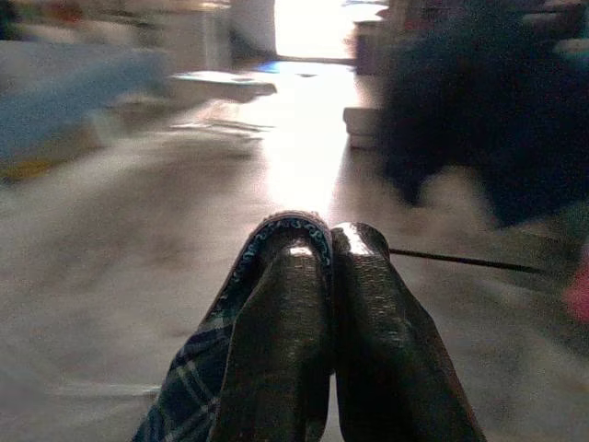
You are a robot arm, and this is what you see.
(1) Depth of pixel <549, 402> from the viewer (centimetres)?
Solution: ~83.8 centimetres
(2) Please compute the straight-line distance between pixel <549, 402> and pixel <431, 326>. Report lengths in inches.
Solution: ~40.1 inches
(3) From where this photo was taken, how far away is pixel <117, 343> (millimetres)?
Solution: ~909 millimetres
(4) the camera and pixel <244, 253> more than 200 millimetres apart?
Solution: Nope
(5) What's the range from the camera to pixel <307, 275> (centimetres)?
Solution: ~6.8 centimetres
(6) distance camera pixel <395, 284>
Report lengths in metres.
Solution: ~0.068 metres
